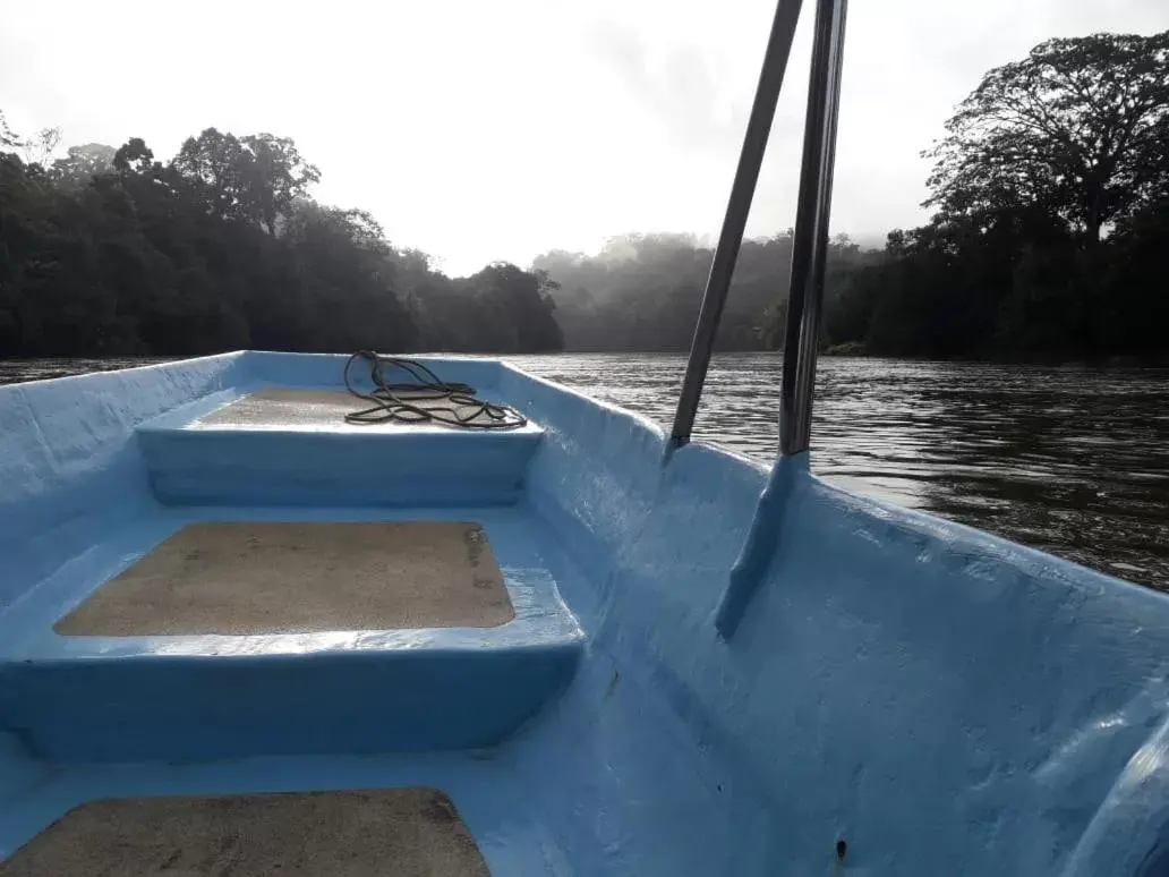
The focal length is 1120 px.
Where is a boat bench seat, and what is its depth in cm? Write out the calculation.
Location: (326, 454)
Edge pixels: (141, 444), (526, 466)
Size in pixels = sqrt((526 - 141)^2 + (466 - 444)^2) = 386 px
Real size: about 103.5 cm
Distance = focal length * real size / size in pixels = 1120 * 103.5 / 386 = 300.3 cm
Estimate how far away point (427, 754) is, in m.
2.019
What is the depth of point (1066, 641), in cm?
138.7
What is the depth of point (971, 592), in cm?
146.7
